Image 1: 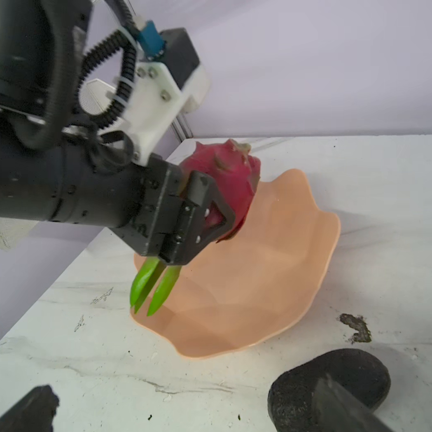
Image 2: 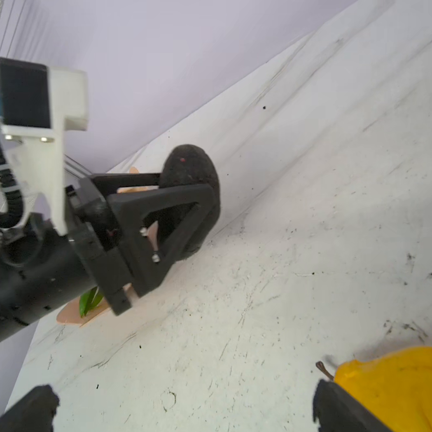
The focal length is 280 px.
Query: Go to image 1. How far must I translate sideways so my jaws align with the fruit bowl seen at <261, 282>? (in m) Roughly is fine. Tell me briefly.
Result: Probably 0.10 meters to the right.
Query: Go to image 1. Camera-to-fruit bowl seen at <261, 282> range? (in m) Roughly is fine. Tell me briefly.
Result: Around 0.34 meters.
